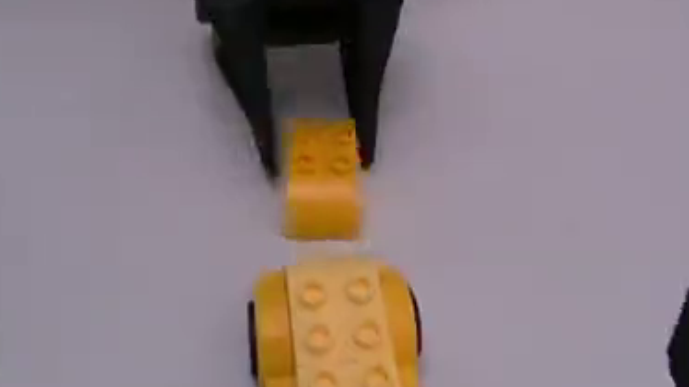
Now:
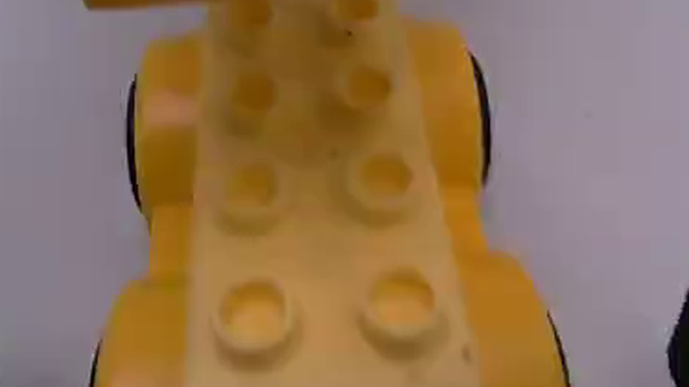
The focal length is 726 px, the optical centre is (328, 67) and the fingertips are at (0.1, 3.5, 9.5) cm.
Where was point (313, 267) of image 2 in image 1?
out of view
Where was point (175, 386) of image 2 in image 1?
out of view
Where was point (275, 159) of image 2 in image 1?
[333, 369]
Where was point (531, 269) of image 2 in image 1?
out of view
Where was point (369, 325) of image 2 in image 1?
out of view
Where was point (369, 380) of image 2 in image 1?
out of view
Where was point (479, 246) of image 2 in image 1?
out of view
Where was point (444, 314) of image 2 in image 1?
out of view
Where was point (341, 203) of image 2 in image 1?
out of view
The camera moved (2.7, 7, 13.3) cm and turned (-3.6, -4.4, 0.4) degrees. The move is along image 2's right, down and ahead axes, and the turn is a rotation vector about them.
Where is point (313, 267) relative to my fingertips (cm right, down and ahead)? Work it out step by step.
In image 1: out of view, so can't triangulate
Estimated depth: about 8.7 cm
Right of the camera = (x - centre x) * depth / focal length = (313 - 328) * 8.7 / 726 = -0.2 cm
Down from the camera = (y - centre y) * depth / focal length = (267 - 67) * 8.7 / 726 = 2.4 cm
Offset = (right, down, depth) - fingertips = (-0.2, 2.4, 8.7) - (0.1, 3.5, 9.5) = (-0.3, -1.1, -0.8) cm
Between the fingers? maybe
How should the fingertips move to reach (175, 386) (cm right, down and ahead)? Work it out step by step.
In image 1: out of view, so can't triangulate
Estimated depth: about 8.0 cm
Right of the camera = (x - centre x) * depth / focal length = (175 - 328) * 8.0 / 726 = -1.7 cm
Down from the camera = (y - centre y) * depth / focal length = (386 - 67) * 8.0 / 726 = 3.5 cm
Offset = (right, down, depth) - fingertips = (-1.7, 3.5, 8.0) - (0.1, 3.5, 9.5) = (-1.8, 0.0, -1.5) cm
Between the fingers? yes
